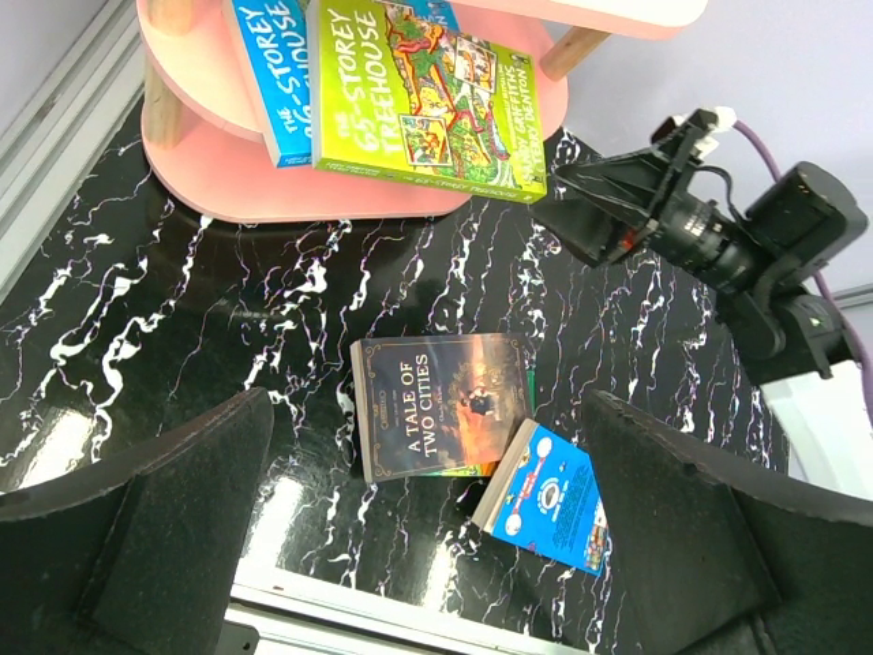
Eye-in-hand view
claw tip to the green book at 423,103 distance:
32.2 centimeters.
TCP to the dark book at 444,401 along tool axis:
23.8 centimeters.
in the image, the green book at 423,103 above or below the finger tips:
Above.
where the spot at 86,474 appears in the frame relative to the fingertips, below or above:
Below.
